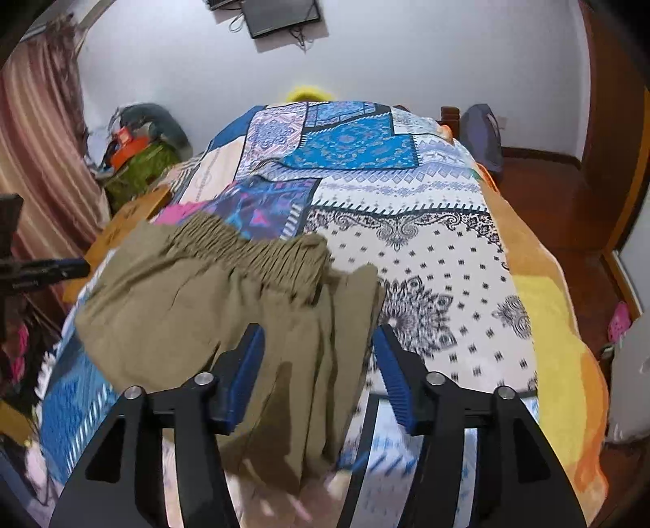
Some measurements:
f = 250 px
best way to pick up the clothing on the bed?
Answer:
Pinch a fabric fold, lift gently
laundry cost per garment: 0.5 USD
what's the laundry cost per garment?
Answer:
It's 0.5 USD per garment.
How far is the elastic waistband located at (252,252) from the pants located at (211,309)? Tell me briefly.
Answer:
Just about 68 millimeters.
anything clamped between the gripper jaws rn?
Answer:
No, the jaws look open and empty
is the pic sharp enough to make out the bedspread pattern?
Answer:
Yes, pattern is clear
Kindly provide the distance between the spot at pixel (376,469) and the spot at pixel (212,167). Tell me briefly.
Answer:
The distance is about 732 millimeters.
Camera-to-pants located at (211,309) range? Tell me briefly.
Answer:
180 millimeters, roughly.
